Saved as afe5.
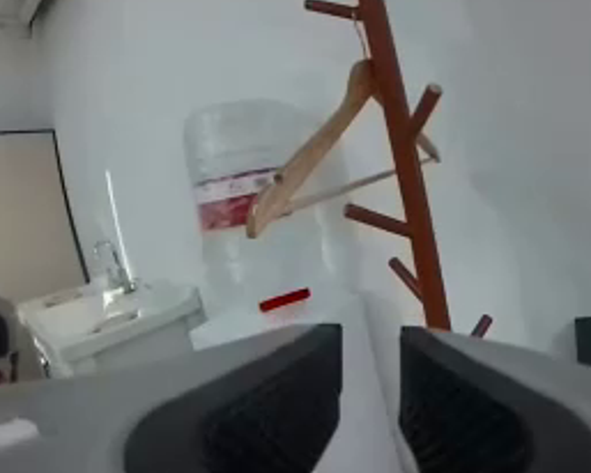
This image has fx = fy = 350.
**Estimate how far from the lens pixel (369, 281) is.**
In this image, the depth of pixel (369, 281) is roughly 78.9 cm.

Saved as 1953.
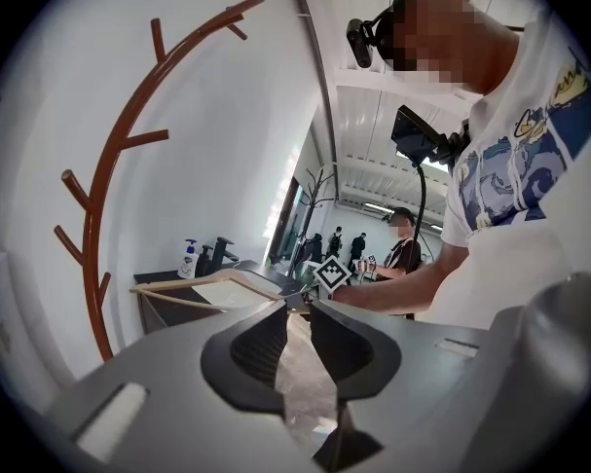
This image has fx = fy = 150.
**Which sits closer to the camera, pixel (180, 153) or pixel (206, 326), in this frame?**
Comparing how far pixel (180, 153) and pixel (206, 326) are from the camera, the nearer is pixel (206, 326).

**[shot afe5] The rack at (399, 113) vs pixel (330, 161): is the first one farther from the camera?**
no

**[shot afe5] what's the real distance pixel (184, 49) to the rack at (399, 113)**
The distance of pixel (184, 49) from the rack at (399, 113) is about 92.8 cm.

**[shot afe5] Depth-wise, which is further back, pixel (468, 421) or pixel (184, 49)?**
Measured from the camera, the farther of pixel (468, 421) and pixel (184, 49) is pixel (184, 49).

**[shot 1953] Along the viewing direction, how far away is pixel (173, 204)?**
The range from the camera to pixel (173, 204) is 47.6 cm.

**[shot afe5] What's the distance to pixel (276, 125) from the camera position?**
The image puts pixel (276, 125) at a depth of 69.2 cm.

